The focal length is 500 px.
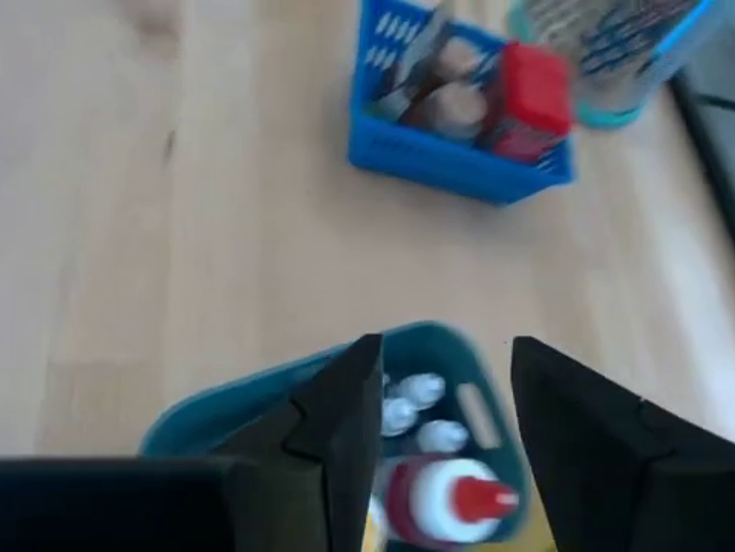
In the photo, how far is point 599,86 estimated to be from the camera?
1.373ft

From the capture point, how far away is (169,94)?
1.019ft

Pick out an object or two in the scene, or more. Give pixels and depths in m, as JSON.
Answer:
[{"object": "red carton", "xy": [535, 89], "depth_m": 0.296}]

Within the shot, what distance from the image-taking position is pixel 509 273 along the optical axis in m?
0.343

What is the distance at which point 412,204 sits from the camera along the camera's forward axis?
0.339 meters

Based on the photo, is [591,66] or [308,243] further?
[591,66]

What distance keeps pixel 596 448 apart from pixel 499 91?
279 mm

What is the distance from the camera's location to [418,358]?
0.255 metres

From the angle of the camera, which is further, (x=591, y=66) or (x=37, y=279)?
(x=591, y=66)

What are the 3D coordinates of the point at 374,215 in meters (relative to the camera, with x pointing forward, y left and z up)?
(0.325, -0.005, 0.039)

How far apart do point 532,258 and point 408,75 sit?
6.07 inches

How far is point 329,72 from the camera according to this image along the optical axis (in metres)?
0.359

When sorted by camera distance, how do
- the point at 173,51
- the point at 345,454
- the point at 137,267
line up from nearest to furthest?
the point at 345,454
the point at 137,267
the point at 173,51

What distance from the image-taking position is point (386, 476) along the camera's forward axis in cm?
20.8

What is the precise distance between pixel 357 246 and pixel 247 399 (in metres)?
0.127

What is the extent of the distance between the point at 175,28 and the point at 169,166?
0.346ft

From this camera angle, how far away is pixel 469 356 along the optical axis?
0.244 meters

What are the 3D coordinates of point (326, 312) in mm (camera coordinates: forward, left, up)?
(289, 22, -21)
